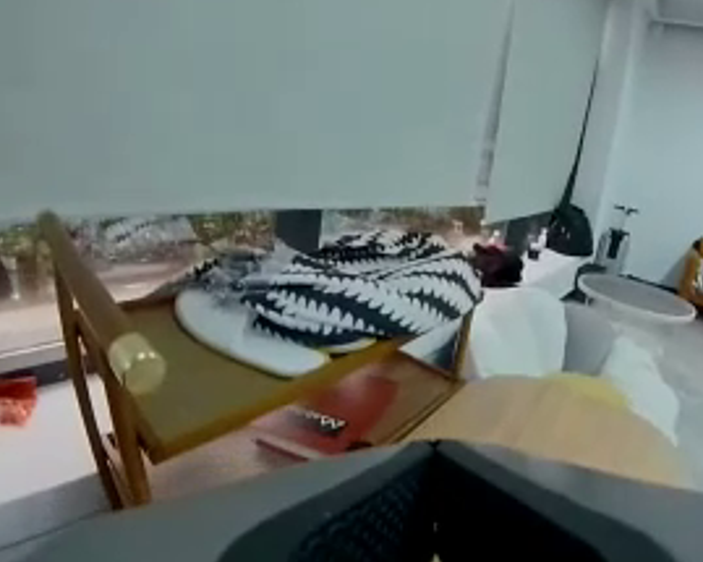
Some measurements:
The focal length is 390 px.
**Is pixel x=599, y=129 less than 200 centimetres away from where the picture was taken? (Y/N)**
N.

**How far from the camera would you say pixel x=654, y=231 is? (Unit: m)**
Its depth is about 3.117 metres.

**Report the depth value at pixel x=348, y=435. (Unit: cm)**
Depth: 67.9 centimetres.

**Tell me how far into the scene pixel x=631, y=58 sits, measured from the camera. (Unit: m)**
2.345 metres or so.

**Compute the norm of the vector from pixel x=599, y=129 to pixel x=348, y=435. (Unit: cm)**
My estimate is 303.2 centimetres.

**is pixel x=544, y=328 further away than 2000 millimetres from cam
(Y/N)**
N.

